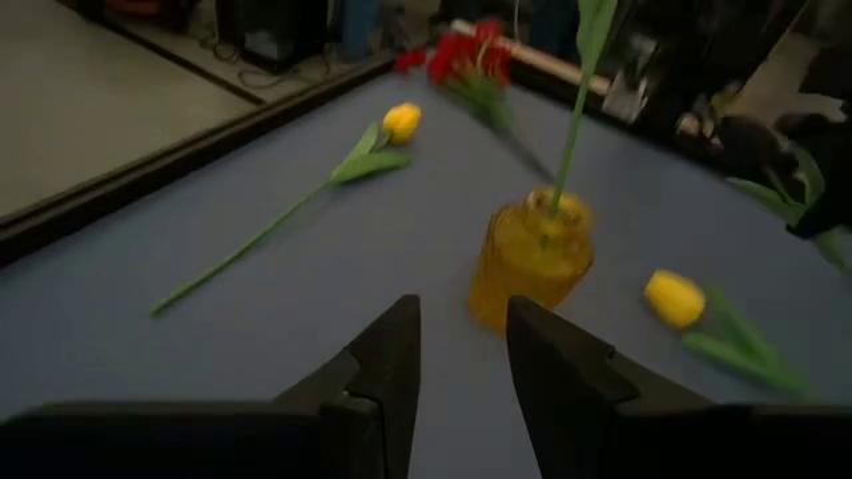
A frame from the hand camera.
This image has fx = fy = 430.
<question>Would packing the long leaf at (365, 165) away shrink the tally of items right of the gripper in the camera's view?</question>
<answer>No.</answer>
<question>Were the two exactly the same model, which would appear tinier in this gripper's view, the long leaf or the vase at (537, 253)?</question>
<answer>The long leaf.</answer>
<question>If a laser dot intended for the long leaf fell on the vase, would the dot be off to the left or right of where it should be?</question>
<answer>Right.</answer>
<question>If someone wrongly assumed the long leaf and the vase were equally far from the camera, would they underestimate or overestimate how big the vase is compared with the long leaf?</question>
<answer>Overestimate.</answer>
